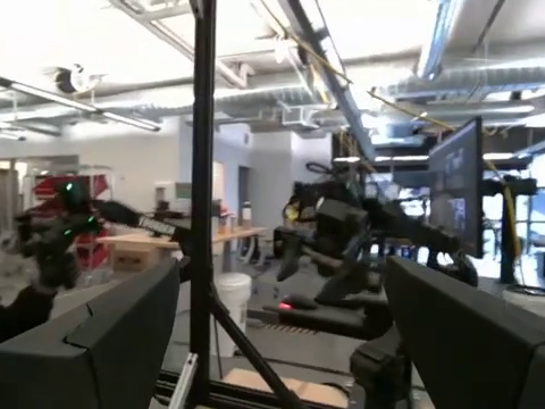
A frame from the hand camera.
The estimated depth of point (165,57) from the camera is 10.3 ft.
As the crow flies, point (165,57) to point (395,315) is 11.4 ft.
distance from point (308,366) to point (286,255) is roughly 8.3 ft
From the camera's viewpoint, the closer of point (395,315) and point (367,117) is point (395,315).
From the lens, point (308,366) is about 9.1 ft away.
